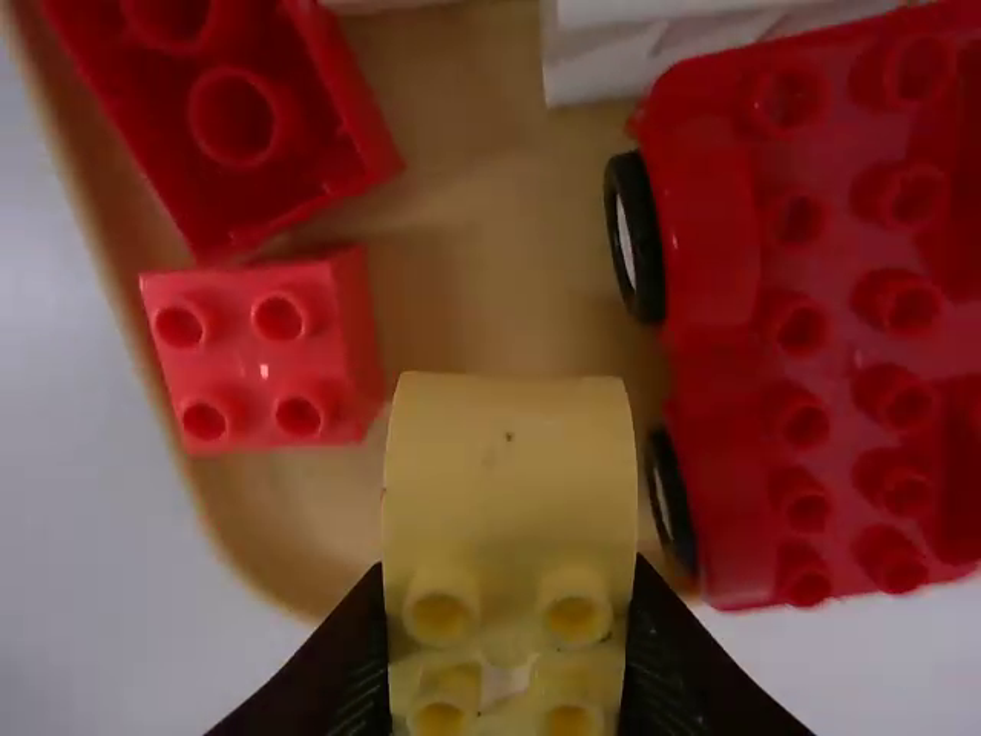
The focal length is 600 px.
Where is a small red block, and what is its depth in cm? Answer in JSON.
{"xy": [253, 350], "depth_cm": 9.8}
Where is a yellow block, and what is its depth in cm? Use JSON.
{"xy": [509, 497], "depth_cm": 7.3}
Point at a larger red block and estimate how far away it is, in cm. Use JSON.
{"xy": [247, 124], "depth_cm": 8.9}
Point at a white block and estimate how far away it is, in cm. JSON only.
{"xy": [705, 34], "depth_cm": 8.3}
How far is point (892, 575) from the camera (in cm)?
9.7
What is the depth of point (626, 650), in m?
0.08
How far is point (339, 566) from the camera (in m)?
0.14
